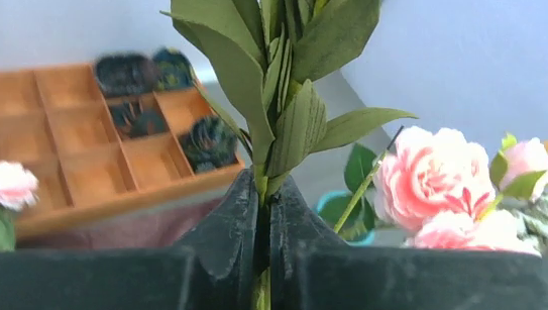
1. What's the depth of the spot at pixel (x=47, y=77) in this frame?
about 26.2 inches
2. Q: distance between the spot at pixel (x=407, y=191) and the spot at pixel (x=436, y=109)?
about 25.6 inches
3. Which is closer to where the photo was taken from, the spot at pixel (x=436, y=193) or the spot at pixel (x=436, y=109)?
the spot at pixel (x=436, y=193)
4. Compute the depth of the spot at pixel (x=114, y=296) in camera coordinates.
about 1.3 inches
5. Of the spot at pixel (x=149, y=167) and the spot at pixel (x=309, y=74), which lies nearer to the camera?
the spot at pixel (x=309, y=74)
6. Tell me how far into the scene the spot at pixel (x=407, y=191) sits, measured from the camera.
about 10.7 inches
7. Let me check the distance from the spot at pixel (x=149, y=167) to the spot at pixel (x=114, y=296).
about 26.0 inches
